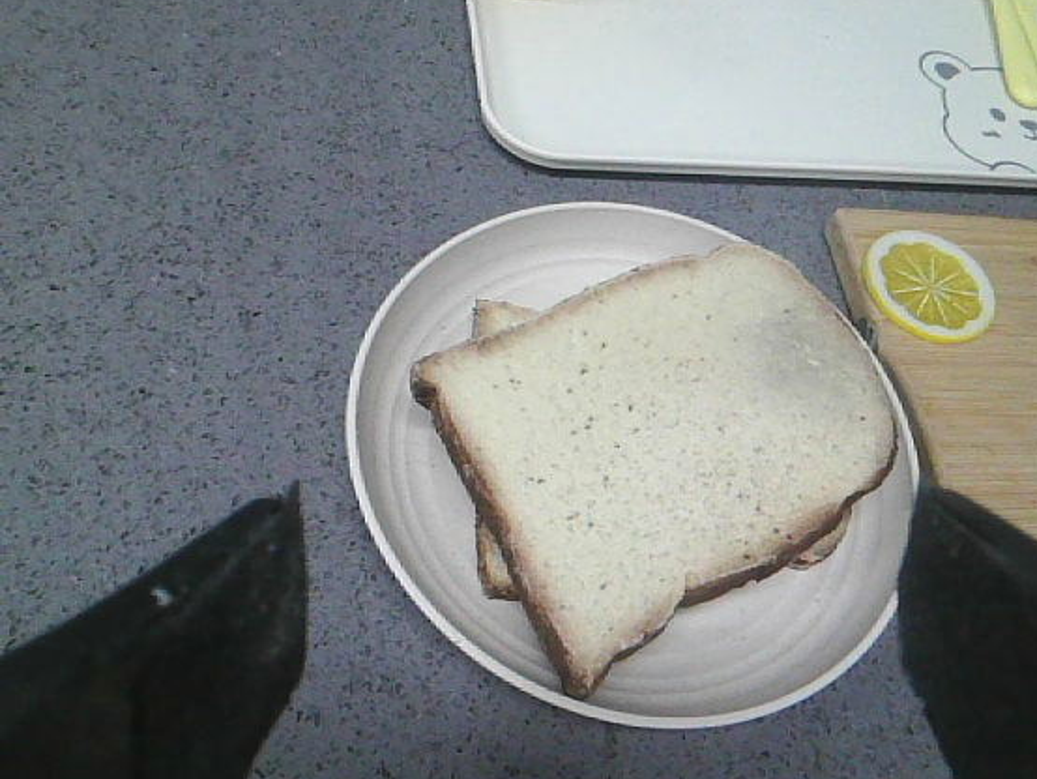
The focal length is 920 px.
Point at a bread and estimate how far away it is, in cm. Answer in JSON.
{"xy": [671, 431], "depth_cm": 28.6}
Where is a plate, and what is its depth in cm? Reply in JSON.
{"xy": [742, 656], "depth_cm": 29.4}
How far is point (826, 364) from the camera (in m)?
0.30
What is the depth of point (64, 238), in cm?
33.4
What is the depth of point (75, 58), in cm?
38.4
